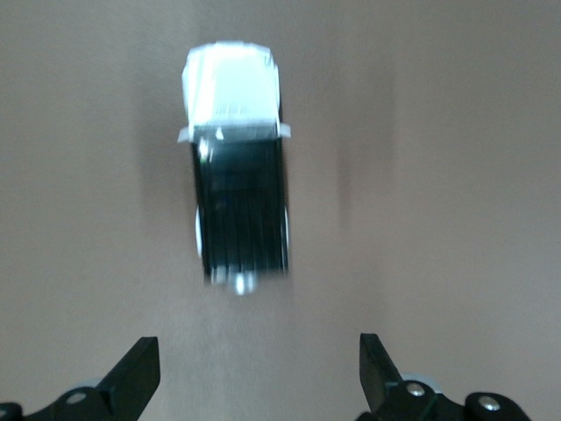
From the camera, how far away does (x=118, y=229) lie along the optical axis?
204 millimetres

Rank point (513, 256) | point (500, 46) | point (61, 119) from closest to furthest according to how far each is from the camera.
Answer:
point (61, 119) → point (500, 46) → point (513, 256)

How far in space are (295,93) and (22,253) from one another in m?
0.19

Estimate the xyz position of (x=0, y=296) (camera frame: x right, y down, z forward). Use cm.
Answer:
(-16.8, 4.9, 20.0)

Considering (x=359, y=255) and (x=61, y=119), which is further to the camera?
(x=359, y=255)

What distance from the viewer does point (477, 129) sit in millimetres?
226

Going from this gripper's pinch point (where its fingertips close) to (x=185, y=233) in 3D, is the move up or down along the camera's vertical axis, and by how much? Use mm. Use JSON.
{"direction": "up", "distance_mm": 50}

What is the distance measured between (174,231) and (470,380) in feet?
0.80

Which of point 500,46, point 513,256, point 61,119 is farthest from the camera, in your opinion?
point 513,256

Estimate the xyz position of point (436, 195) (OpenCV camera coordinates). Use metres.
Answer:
(0.104, -0.013, 0.230)

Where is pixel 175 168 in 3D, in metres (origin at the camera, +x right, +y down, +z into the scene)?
(-0.064, -0.027, 0.203)

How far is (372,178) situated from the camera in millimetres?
221

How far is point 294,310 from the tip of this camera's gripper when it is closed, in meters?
0.07

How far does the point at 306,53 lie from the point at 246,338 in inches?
7.25

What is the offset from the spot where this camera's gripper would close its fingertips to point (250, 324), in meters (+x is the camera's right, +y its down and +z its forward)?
(-0.011, 0.011, 0.060)

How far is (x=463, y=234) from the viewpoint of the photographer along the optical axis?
23.7 cm

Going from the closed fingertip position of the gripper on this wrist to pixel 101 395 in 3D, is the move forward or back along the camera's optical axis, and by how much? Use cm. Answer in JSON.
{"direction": "back", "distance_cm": 5.7}

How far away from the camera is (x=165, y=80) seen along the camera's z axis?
0.639 feet

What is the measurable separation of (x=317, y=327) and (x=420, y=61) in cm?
18.6

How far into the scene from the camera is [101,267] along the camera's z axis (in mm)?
206

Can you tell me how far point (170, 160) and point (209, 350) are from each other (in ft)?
0.41

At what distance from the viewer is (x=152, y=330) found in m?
0.22

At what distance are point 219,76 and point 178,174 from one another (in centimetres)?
6.4

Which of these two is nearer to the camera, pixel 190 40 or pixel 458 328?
pixel 190 40

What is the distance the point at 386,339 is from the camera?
0.789ft

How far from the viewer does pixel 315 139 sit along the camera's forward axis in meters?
0.21
